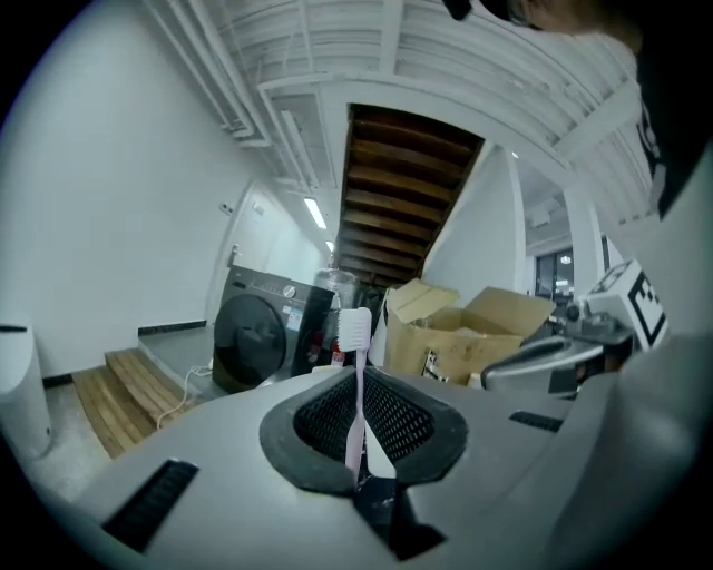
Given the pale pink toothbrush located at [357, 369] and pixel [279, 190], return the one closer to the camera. That's the pale pink toothbrush located at [357, 369].
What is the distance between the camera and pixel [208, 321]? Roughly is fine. I'd say 171 cm.
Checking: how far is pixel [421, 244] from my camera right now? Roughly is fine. About 221 cm.
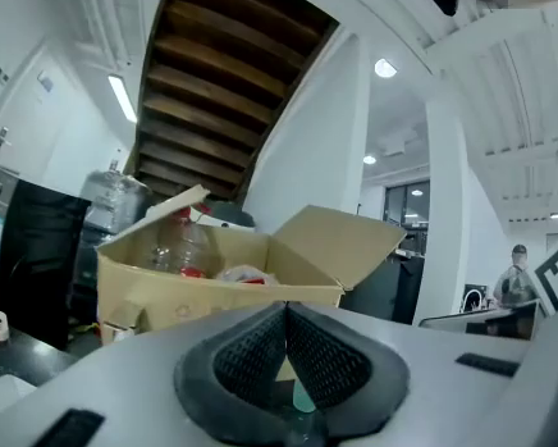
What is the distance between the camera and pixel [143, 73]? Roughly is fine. I'd say 113 cm.
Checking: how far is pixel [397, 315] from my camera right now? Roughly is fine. About 119 cm.
